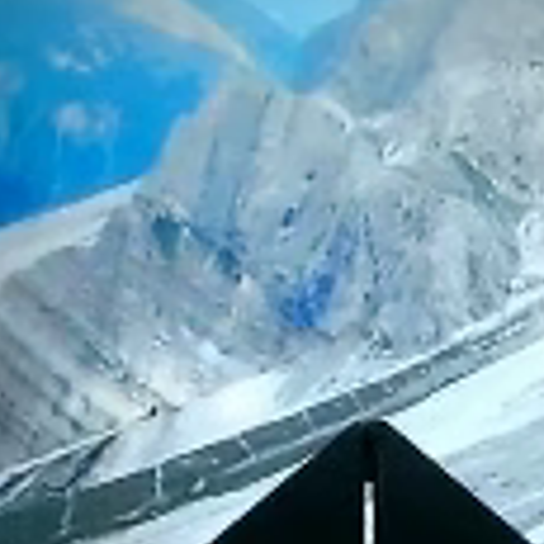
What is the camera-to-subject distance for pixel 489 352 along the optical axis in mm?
368

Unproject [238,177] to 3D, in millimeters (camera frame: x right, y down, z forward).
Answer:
(-11, -33, 398)

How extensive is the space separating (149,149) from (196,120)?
0.020 m

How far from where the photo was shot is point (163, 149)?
406 mm

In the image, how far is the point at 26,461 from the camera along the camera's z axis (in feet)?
1.263

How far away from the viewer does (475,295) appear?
372 millimetres

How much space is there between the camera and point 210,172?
0.401 metres

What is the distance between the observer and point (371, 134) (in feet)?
1.287

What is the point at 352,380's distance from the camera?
375mm

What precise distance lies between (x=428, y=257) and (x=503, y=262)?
2.5cm

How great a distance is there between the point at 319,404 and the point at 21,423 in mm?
101

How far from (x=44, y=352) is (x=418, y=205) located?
5.41 inches

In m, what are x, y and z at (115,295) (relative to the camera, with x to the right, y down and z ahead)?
(-0.054, 0.008, 0.397)

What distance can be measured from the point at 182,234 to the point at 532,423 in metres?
0.135

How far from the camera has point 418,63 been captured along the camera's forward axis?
394 millimetres

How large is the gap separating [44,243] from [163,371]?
2.54 inches

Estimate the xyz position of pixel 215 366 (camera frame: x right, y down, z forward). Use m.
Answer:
(-0.019, 0.032, 0.384)

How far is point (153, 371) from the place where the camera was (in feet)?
1.272
